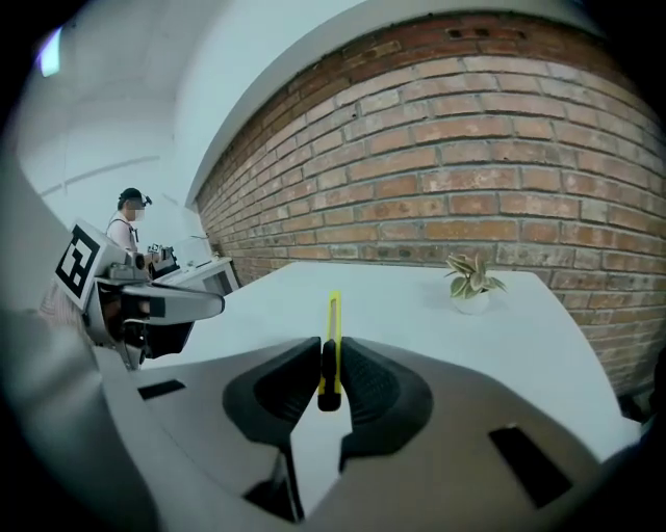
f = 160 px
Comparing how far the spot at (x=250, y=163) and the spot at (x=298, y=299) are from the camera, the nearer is the spot at (x=298, y=299).
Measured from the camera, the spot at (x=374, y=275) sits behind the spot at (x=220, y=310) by 9.8 inches.
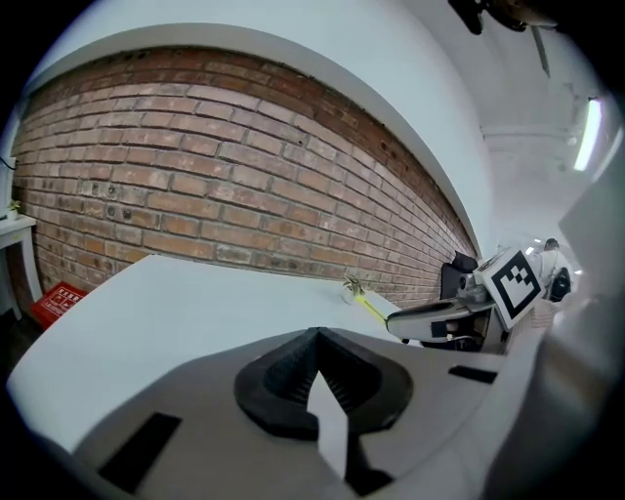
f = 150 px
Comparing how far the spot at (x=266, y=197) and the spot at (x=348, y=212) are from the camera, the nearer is the spot at (x=266, y=197).
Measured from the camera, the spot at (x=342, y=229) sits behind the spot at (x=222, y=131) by 9.4 inches.
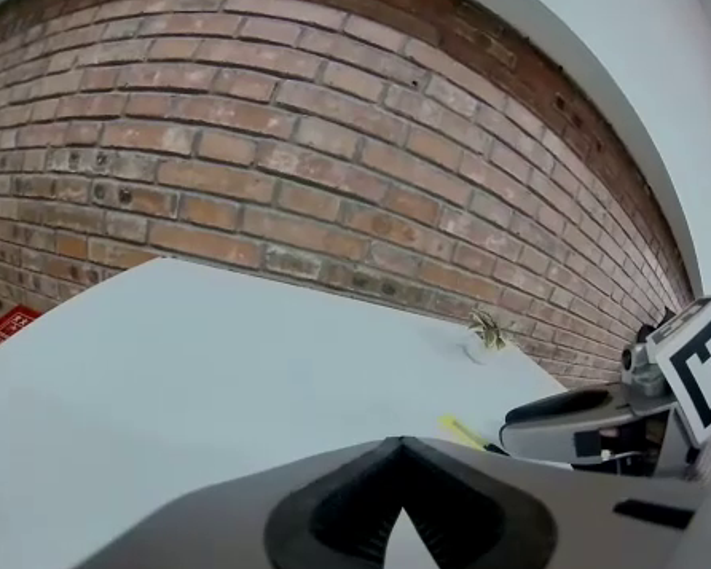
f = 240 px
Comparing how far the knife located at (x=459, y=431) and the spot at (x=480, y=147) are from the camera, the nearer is the knife located at (x=459, y=431).
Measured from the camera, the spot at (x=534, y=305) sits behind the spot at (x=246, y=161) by 6.2 inches.
